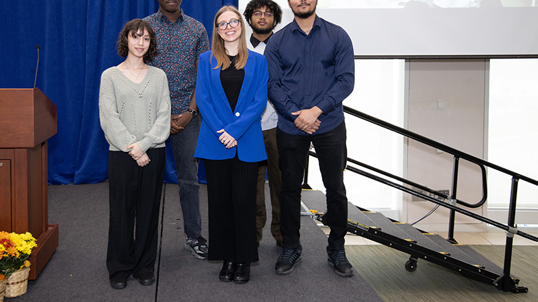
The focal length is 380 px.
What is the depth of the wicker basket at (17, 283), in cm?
183.0
